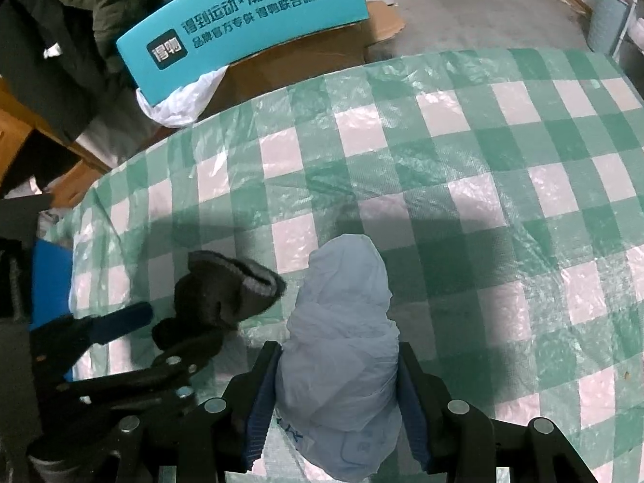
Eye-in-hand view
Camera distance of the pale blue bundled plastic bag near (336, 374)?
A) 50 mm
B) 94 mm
B)
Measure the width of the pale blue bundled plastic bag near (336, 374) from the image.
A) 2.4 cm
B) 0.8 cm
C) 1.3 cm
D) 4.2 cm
D)
